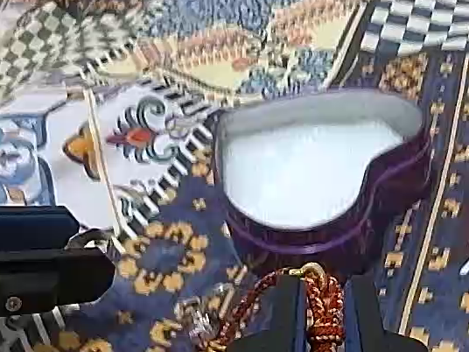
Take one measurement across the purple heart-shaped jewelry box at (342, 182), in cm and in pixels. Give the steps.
Actual size ≈ 9.0 cm
Edges: (224, 201), (432, 169)
Size in the image = sqrt((432 - 224)^2 + (201 - 169)^2) = 210 px
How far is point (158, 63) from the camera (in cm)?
33.8
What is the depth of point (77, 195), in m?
0.262
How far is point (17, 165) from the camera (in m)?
0.258
